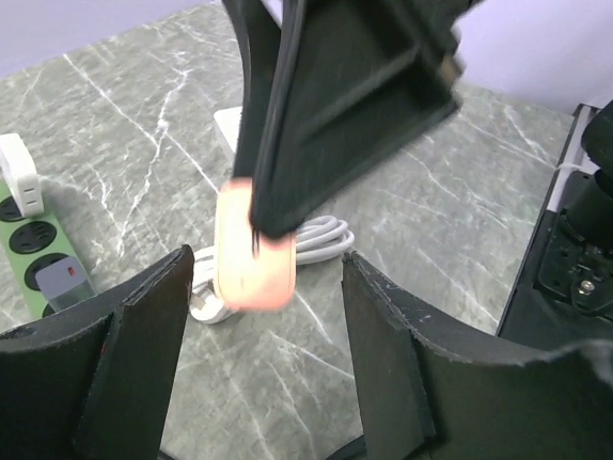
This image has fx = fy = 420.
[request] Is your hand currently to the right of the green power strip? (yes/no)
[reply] yes
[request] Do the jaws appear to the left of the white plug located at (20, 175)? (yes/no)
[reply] no
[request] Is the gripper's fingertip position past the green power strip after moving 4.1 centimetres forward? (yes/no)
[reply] no
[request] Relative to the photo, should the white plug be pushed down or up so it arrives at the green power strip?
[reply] down
